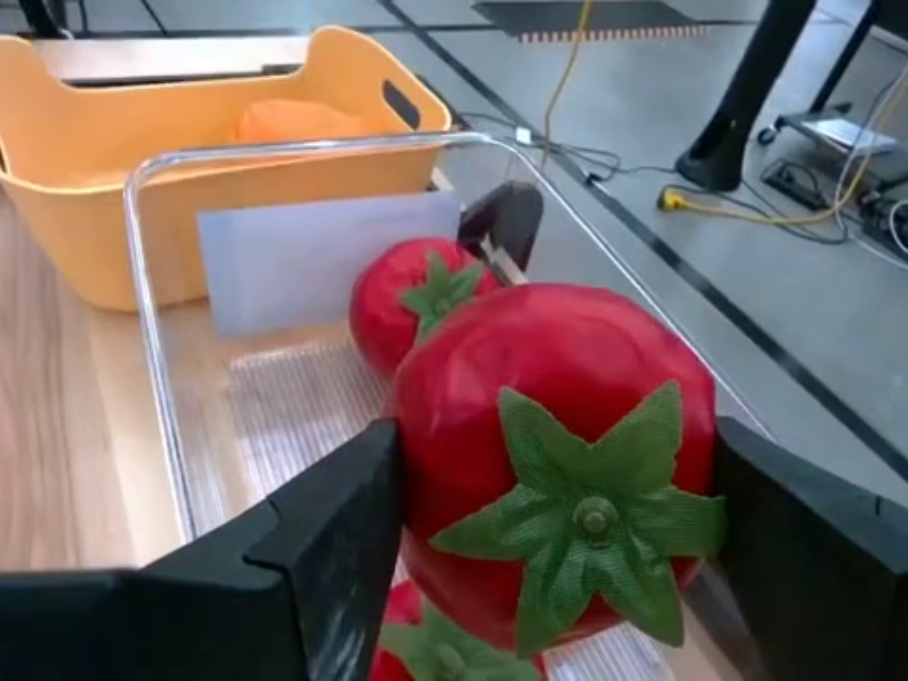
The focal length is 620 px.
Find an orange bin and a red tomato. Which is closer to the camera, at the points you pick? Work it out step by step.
Orange bin: pixel (63, 139), depth ≈ 32.6 cm
Red tomato: pixel (430, 275), depth ≈ 24.8 cm
Comparison: 24.8 < 32.6
Closer: red tomato
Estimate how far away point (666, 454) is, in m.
0.091
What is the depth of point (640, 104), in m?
2.779
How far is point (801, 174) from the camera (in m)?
2.526
